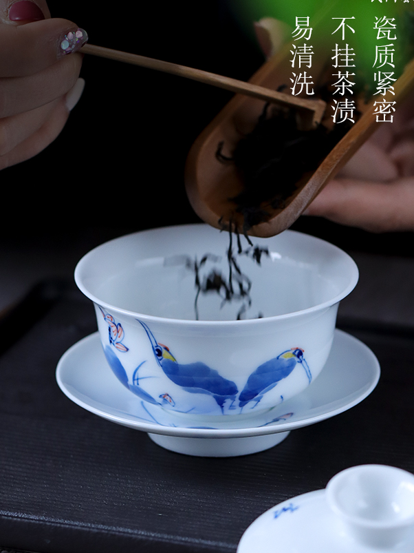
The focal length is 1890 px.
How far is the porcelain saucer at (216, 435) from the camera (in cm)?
71.3
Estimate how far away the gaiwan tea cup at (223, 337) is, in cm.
70.8
